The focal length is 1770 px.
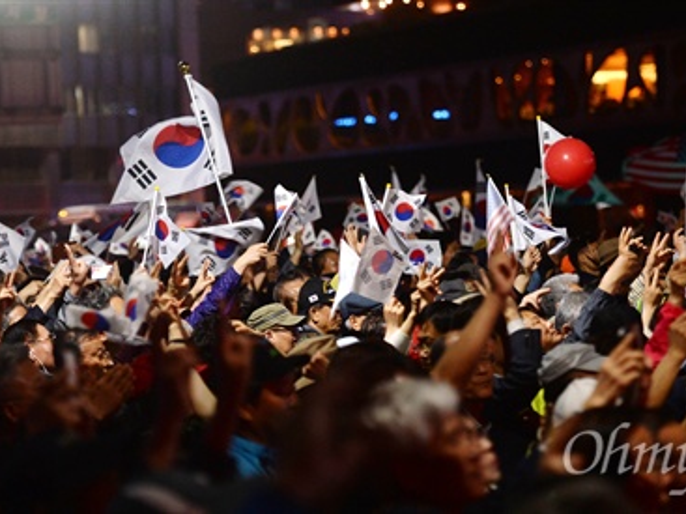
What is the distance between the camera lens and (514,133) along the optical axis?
37.1 m

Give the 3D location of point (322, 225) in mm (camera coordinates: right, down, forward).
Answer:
(-506, -782, 43435)

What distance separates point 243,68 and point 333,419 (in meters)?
45.3

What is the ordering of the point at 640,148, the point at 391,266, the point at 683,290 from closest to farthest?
the point at 683,290 → the point at 391,266 → the point at 640,148

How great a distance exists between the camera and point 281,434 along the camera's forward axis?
13.5ft

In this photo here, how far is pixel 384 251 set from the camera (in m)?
11.1

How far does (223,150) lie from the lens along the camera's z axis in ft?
47.6

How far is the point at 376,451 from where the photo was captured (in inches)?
161

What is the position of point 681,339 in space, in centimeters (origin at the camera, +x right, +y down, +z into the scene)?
(124, 30, 648)

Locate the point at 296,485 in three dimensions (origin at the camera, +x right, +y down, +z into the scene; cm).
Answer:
(-10, 50, 388)

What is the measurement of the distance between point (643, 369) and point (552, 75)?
30.5m

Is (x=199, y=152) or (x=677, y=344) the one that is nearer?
(x=677, y=344)

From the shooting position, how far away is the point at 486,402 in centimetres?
759

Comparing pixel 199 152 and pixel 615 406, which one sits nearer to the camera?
pixel 615 406

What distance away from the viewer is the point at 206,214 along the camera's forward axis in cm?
1839

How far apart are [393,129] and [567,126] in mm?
8112

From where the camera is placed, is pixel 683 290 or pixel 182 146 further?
pixel 182 146

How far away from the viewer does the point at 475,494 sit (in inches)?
187

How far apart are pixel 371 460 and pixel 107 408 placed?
3.29m

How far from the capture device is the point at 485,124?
38544 millimetres

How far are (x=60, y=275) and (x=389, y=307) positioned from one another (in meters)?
3.11

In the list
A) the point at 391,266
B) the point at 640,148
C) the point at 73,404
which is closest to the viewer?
the point at 73,404

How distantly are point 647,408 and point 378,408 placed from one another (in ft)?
6.47
